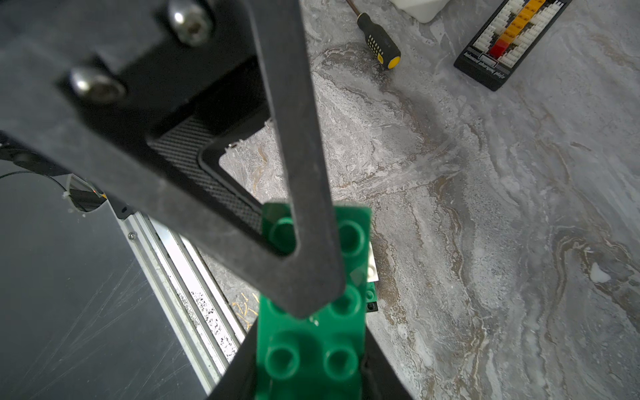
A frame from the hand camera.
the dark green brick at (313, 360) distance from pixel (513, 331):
336 mm
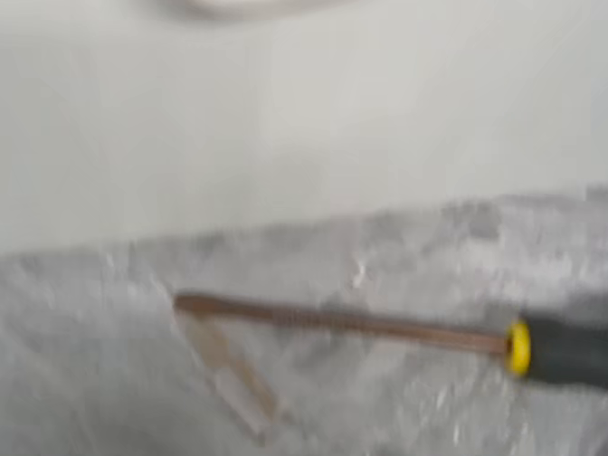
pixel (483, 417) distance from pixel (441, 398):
12 mm
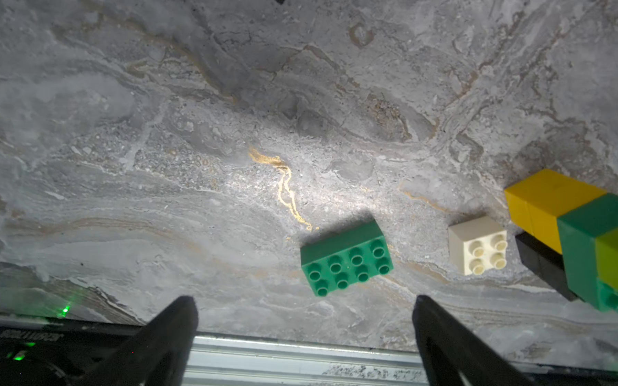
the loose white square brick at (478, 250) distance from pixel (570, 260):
48 mm
